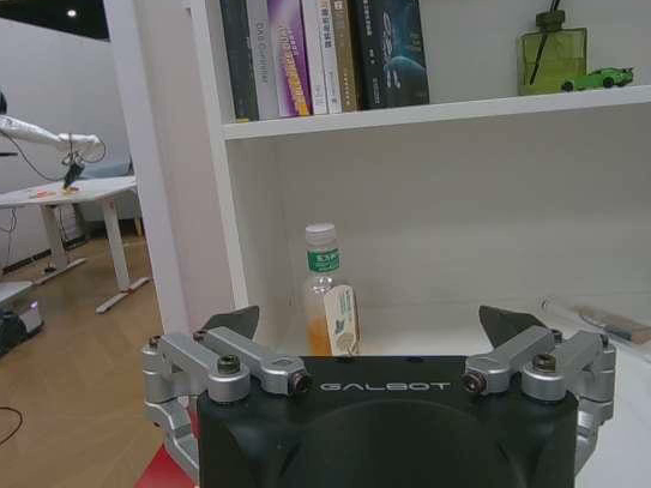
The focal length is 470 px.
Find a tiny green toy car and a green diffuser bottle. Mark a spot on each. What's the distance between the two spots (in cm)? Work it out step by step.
Tiny green toy car: at (603, 77), depth: about 54.0 cm
Green diffuser bottle: at (553, 53), depth: about 69.3 cm
Offset across the image: about 7.8 cm
Depth offset = 69.3 - 54.0 = 15.3 cm
Distance = sqrt(offset across the image^2 + depth offset^2) = sqrt(7.8^2 + 15.3^2) = 17.2 cm
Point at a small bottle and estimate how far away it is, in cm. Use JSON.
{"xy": [324, 277], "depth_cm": 61.4}
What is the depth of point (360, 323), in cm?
78.8
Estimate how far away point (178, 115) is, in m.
0.812
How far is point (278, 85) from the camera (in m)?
0.612
